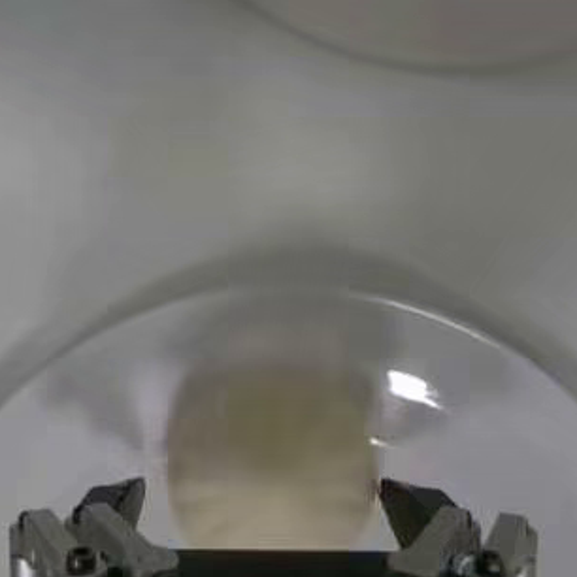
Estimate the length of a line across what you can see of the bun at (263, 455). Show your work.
True span ~ 8.5 cm
Edges: (166, 455), (376, 455)
Apparent span = 376 - 166 = 210 px
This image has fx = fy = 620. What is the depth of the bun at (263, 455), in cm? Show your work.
Distance = focal length * true span / apparent span = 620 * 8.5 / 210 = 25.1 cm
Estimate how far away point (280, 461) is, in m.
0.251
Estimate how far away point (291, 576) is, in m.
0.153
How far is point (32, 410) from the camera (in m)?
0.238
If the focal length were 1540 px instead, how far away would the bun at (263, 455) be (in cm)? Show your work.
Distance = focal length * true span / apparent span = 1540 * 8.5 / 210 = 62.3 cm
